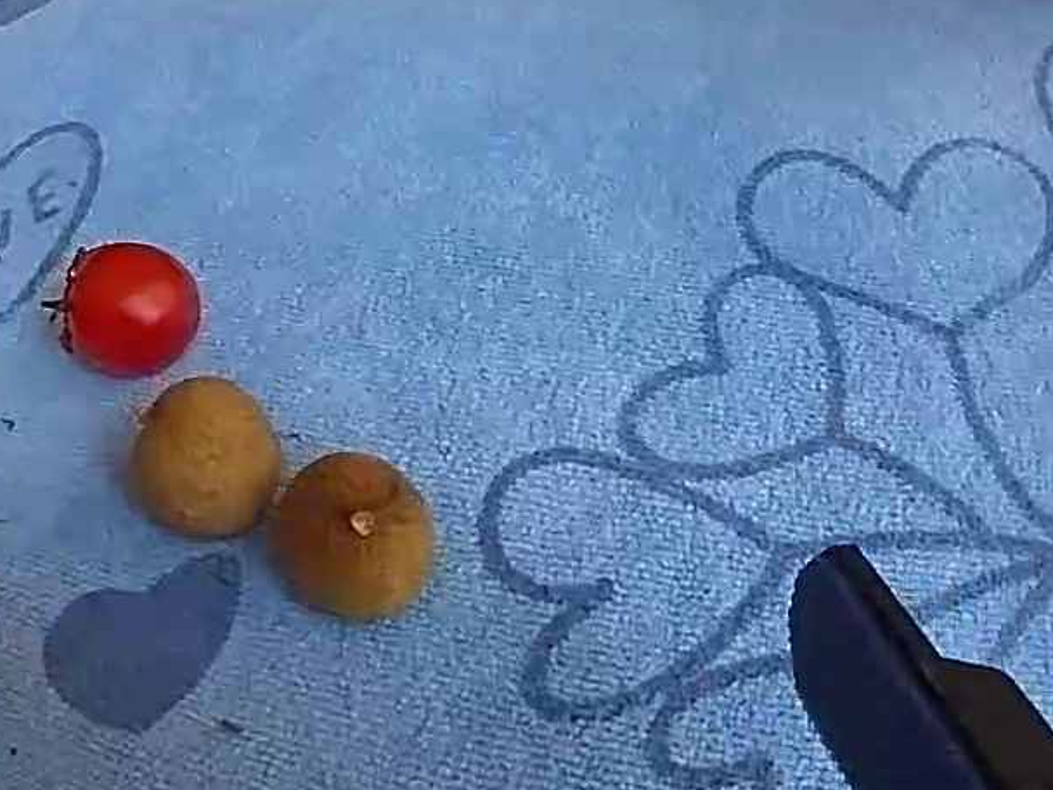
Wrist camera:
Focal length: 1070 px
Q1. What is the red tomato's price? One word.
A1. Unknown

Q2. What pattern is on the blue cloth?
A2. The blue cloth has darker heart shapes on it, some outlined and some filled in.

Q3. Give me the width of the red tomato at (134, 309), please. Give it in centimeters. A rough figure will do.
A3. 3 centimetres or so.

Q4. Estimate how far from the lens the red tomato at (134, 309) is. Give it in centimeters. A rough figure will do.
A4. The camera is 21 centimetres from the red tomato at (134, 309).

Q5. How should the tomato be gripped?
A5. Grip it gently around its sides with light pressure so the skin doesn't split.

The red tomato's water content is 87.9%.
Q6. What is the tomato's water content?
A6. 87.9%

